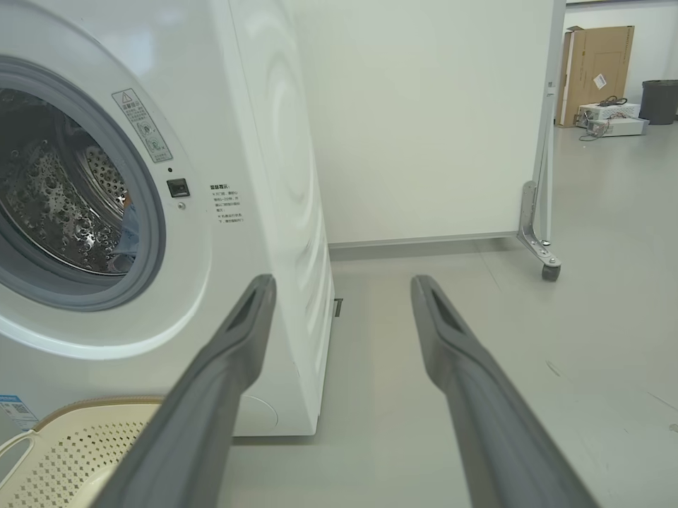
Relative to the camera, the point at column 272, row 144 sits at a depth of 49.6 cm.
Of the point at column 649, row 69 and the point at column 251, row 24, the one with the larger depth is the point at column 649, row 69.
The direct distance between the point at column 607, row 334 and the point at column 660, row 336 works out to 10.6 cm.
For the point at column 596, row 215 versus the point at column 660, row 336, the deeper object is the point at column 596, row 215.
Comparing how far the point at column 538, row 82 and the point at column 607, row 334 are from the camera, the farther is the point at column 538, row 82.
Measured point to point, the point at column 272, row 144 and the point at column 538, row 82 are 85.3 cm apart.
